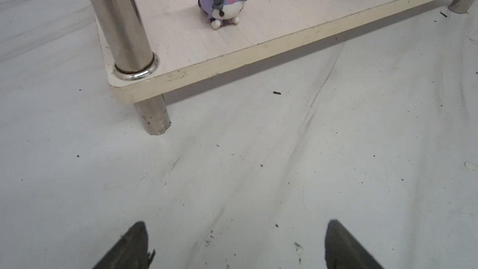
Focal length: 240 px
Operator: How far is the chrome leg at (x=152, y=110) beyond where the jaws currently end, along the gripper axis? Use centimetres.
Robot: 10.6 centimetres.
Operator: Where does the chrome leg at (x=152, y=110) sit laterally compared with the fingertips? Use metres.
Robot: Left 0.066 metres.
